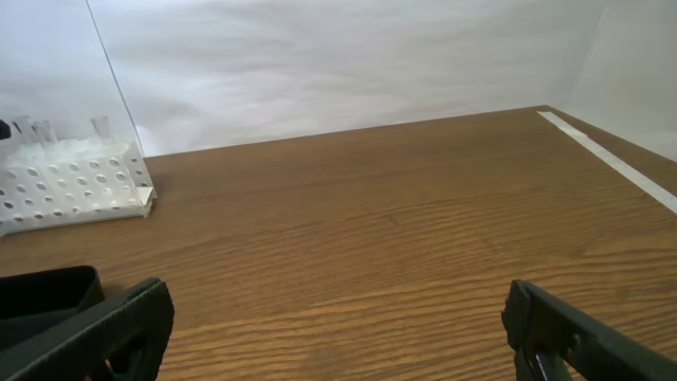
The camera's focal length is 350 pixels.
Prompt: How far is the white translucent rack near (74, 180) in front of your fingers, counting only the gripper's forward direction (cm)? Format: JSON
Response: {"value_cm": 26.2}

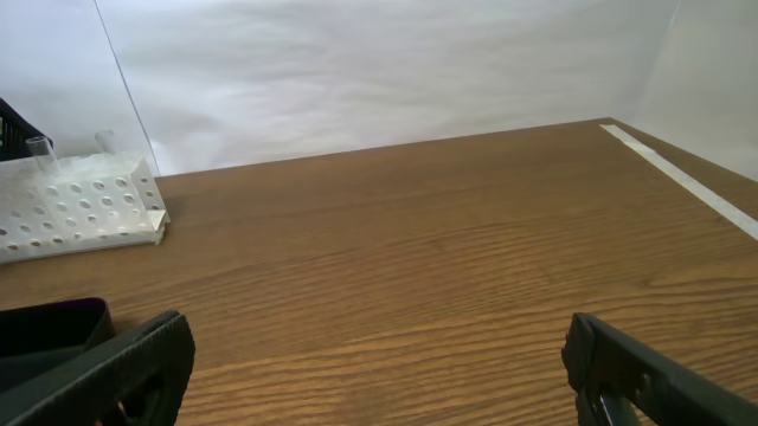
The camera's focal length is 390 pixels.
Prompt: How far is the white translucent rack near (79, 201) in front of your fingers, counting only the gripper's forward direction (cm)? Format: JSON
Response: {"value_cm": 26.0}

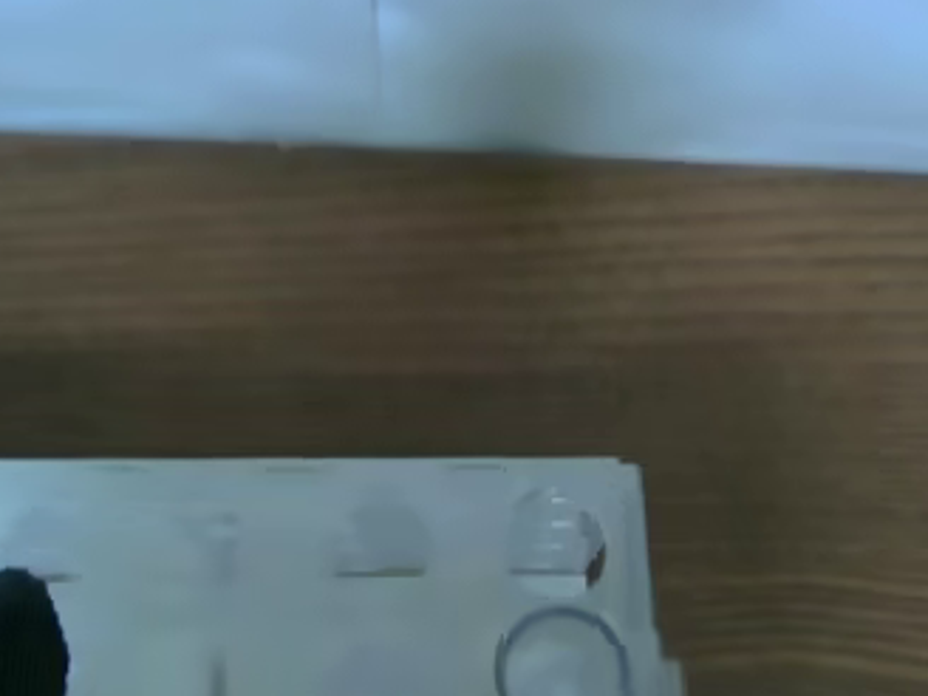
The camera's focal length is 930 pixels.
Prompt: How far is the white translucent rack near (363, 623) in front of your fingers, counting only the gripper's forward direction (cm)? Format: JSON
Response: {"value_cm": 3.6}

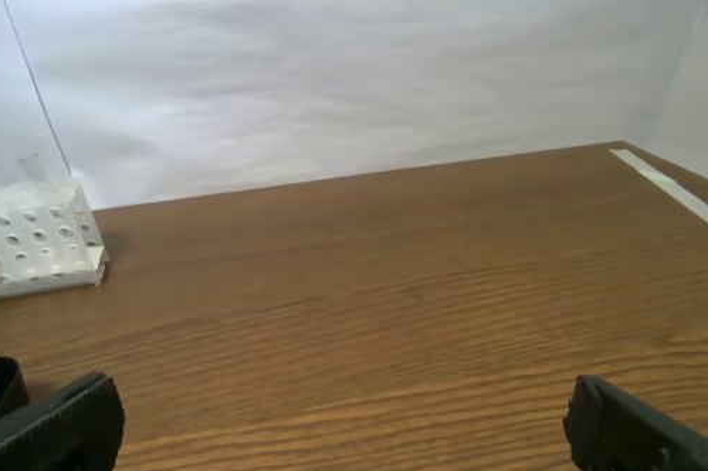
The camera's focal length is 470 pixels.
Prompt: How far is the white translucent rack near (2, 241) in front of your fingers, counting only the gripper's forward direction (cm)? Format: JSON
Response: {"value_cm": 26.4}

